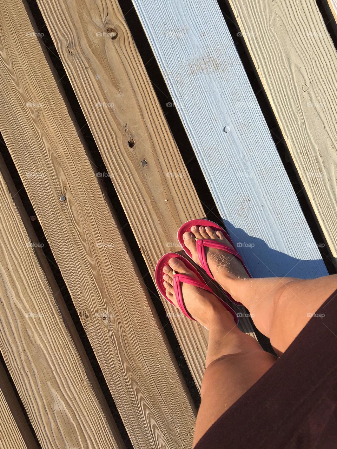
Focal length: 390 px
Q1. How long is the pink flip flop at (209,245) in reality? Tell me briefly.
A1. Estimated 23 centimeters.

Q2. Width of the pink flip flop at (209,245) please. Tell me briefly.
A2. About 10 centimeters across.

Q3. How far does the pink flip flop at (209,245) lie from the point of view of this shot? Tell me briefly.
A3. Depth: 89 centimeters.

